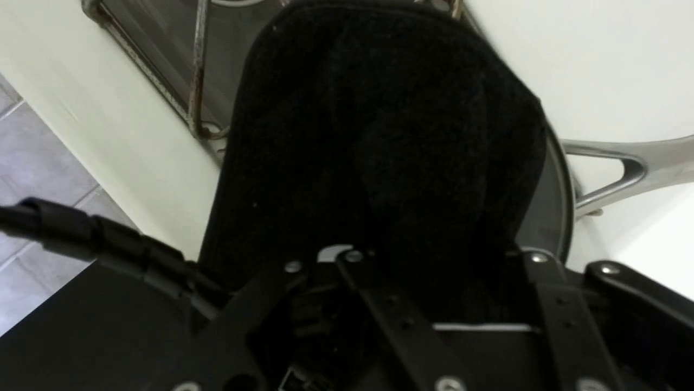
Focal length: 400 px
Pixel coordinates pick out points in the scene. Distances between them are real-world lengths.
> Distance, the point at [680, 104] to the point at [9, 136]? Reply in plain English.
roughly 140.7 cm
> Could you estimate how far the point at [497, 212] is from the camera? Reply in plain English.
About 15.8 cm from the camera.
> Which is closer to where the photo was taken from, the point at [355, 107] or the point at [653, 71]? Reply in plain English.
It looks like the point at [355, 107] is nearer.
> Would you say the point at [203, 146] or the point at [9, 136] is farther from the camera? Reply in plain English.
The point at [9, 136], it's more distant.
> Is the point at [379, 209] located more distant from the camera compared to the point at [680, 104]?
No.
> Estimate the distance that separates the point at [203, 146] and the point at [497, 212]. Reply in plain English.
Roughly 22.2 cm in a straight line.
